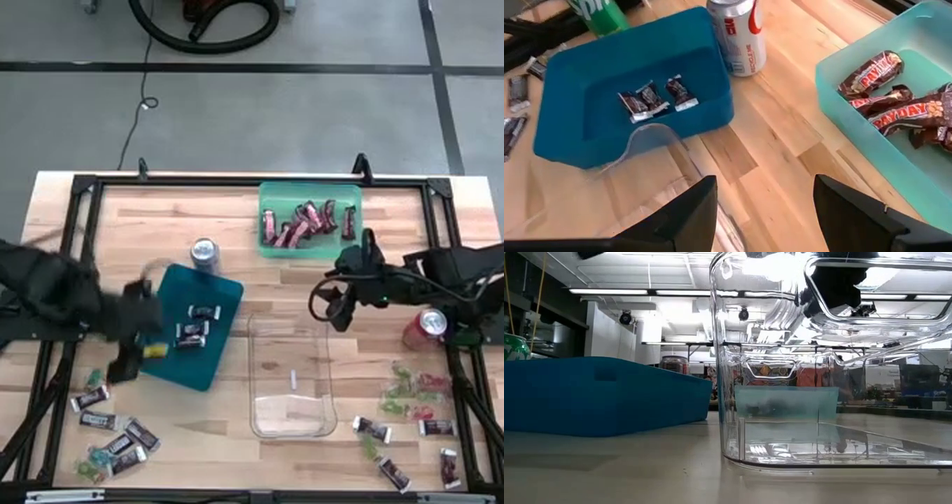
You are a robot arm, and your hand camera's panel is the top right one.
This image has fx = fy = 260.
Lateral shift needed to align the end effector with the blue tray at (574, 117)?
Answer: left 273 millimetres
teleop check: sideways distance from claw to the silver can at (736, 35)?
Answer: left 23 millimetres
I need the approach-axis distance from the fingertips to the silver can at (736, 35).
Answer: around 247 millimetres
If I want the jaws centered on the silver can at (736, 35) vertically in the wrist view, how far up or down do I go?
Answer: up 68 millimetres
